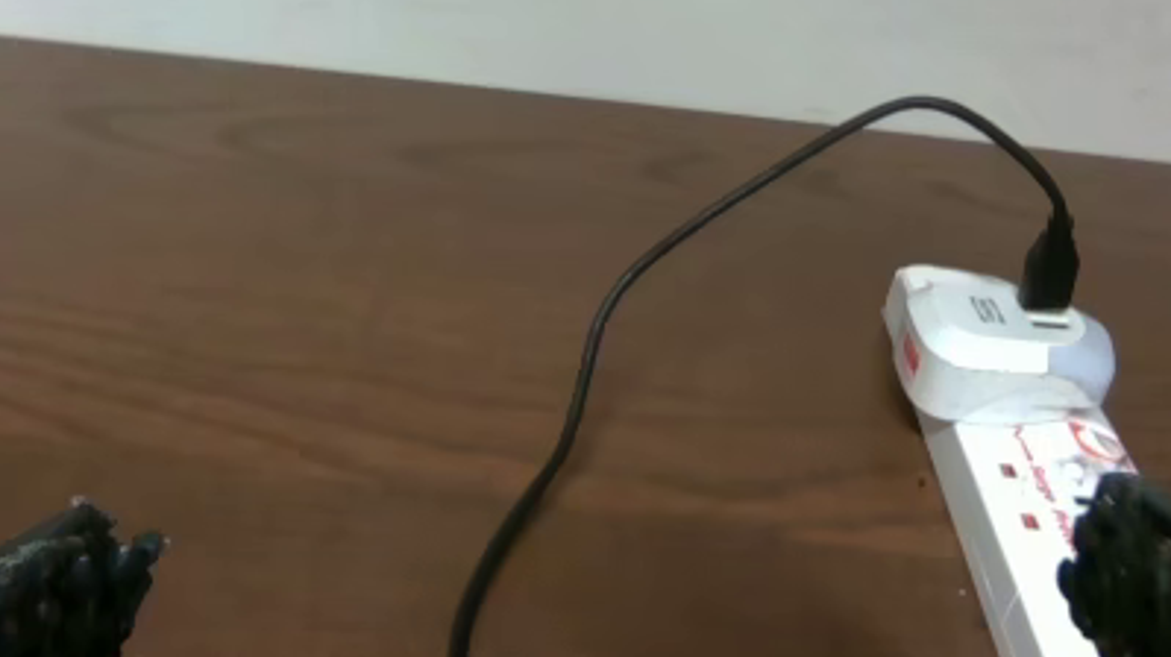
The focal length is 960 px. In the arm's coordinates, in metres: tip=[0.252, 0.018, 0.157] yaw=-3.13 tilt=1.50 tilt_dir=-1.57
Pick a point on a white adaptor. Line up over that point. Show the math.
White adaptor: pixel (1008, 371)
Where the gripper would land: below the image
Offset right in the image ≈ 0.154 m
Offset up in the image ≈ 0.194 m
Image right, in the arm's axes = (cos(yaw), sin(yaw)) = (cos(-3.13), sin(-3.13)) = (-1.000, -0.012)
Image up, in the arm's axes = (-sin(yaw), cos(yaw)) = (0.012, -1.000)
Move = offset right × image right + offset up × image up = 0.154 × (-1.000, -0.012) + 0.194 × (0.012, -1.000) = (-0.152, -0.196) m
New position = tip + move = (0.252, 0.018) + (-0.152, -0.196) = (0.100, -0.178) m
Distance to move = √((-0.152)² + (-0.196)²) = 0.248 m
Lined up before moving (within 0.02 m)? 0.248 ≥ 0.02, so no
